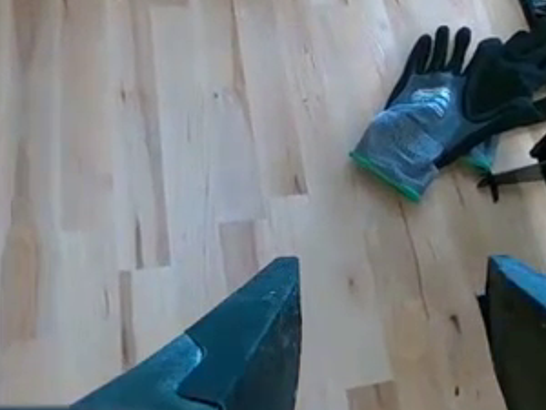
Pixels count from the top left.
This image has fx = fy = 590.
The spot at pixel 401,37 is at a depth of 65.5 cm.
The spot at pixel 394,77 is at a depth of 63.0 cm.
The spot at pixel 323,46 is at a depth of 63.5 cm.
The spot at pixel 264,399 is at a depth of 7.8 cm.
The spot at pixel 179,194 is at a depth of 54.7 cm.
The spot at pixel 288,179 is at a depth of 56.6 cm.
